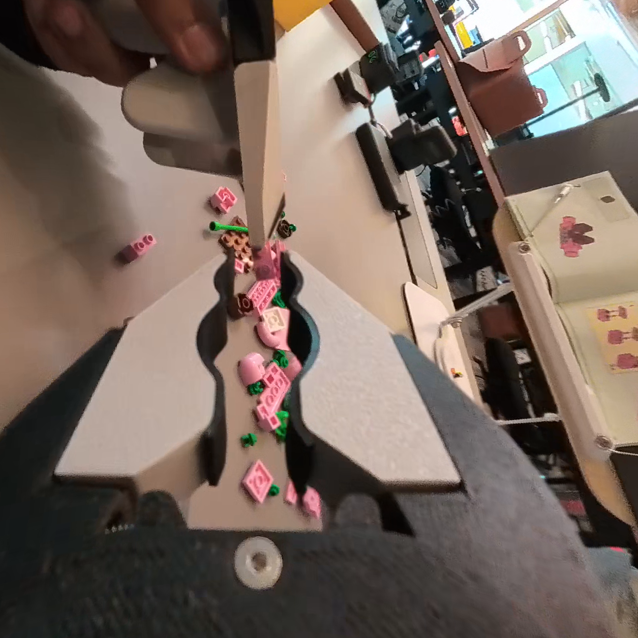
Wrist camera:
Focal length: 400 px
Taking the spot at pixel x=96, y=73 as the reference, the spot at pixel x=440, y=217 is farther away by 191.6 cm.
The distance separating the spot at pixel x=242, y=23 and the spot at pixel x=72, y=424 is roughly 13.5 cm.
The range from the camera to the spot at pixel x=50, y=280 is 15.7 cm.
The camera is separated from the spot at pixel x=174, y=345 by 8.6 cm.
